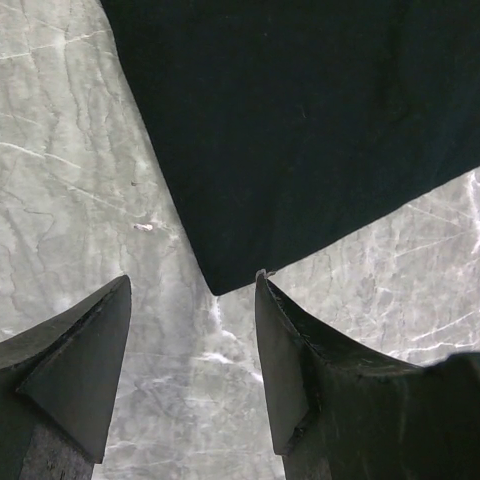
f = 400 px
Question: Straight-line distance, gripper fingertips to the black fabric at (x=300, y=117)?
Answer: 3.8 inches.

